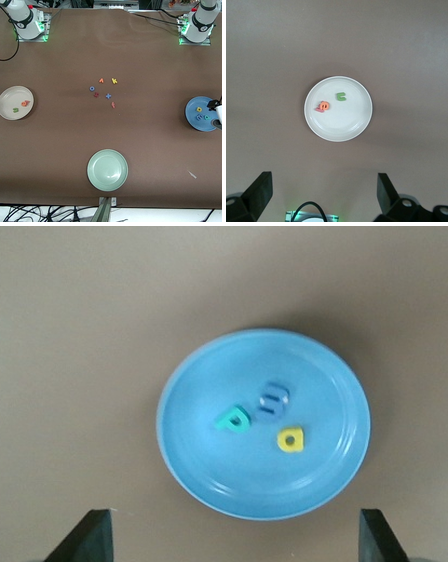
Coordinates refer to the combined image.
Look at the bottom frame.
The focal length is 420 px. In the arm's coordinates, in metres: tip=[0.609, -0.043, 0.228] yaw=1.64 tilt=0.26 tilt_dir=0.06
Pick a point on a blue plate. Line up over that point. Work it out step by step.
Blue plate: pixel (229, 469)
Where the gripper would land: (251, 344)
Gap right in the image ≈ -0.026 m
Gap up in the image ≈ -0.131 m
Image right, in the arm's axes = (cos(yaw), sin(yaw)) = (cos(1.64), sin(1.64)) = (-0.069, 0.998)
Image up, in the arm's axes = (-sin(yaw), cos(yaw)) = (-0.998, -0.069)
Move = gap right × image right + gap up × image up = -0.026 × (-0.069, 0.998) + (-0.131) × (-0.998, -0.069) = (0.133, -0.017) m
Goal = tip + move = (0.609, -0.043) + (0.133, -0.017) = (0.742, -0.060) m
Length of the move = √(0.133² + (-0.017)²) = 0.134 m
Lined up before the move (within 0.02 m)? 0.134 ≥ 0.02, so no
